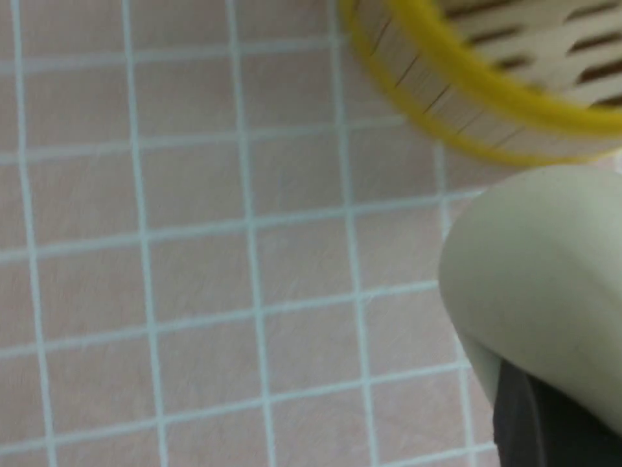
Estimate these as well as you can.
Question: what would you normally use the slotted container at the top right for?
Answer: holding or storing small items

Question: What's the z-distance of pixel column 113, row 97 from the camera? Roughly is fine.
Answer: 28 centimetres

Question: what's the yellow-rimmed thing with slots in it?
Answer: it looks like a round plastic basket with a slotted bottom.

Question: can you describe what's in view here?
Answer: a surface with a grid of pale blue lines over a pinkish-beige background fills most of the view. part of a yellow and cream slotted container is at the top right, and a smooth whitish rounded shape with something dark beneath it comes in from the right.

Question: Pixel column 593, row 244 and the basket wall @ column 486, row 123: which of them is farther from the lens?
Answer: The basket wall @ column 486, row 123

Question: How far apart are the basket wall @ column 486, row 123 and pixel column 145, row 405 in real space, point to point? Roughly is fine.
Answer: 20 centimetres

